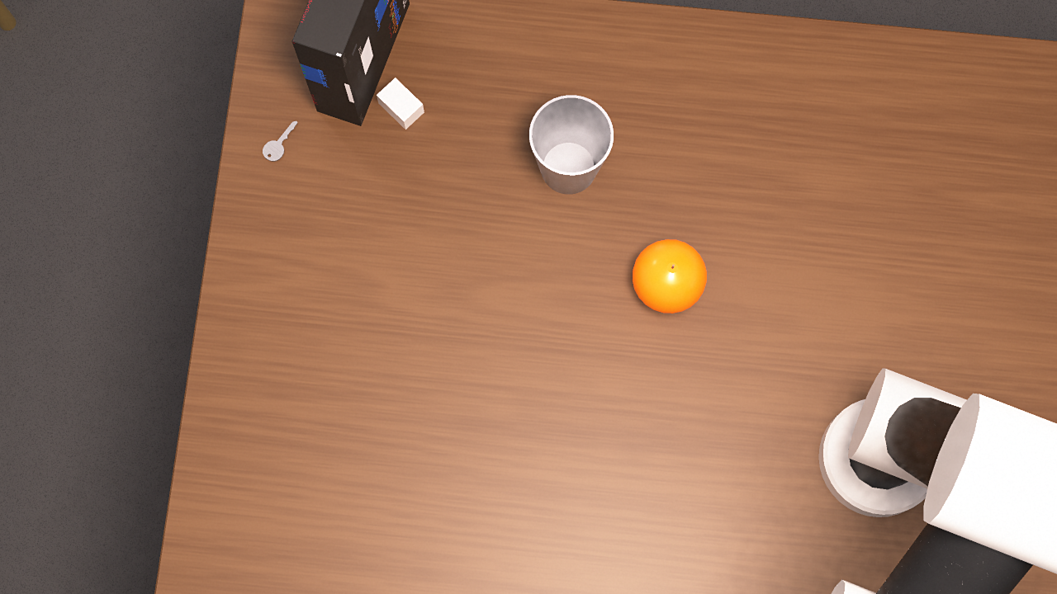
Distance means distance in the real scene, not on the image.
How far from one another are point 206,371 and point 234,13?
105.4cm

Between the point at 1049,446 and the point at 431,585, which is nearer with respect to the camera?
the point at 1049,446

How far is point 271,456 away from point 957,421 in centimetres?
86.9

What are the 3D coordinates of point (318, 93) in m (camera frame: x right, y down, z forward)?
(-0.234, -0.227, 1.804)

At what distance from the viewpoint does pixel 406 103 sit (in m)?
1.84

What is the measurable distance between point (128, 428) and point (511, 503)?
0.97 meters

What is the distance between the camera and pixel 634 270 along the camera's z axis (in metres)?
1.78

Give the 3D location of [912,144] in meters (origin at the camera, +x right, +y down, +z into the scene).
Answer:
(0.442, -0.176, 1.864)

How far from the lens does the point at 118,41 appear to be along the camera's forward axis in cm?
267.4

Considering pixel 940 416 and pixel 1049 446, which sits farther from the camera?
pixel 940 416

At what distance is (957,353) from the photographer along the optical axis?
1806mm

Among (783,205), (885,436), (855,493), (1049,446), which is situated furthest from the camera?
(783,205)

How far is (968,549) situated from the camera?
43.88 inches

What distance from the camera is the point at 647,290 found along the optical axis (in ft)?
5.78

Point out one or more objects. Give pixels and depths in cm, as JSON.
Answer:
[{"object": "block", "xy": [400, 103], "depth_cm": 184.5}]

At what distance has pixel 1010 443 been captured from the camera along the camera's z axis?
1.07m

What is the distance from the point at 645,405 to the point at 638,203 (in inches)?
9.21

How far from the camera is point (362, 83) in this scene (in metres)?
1.80
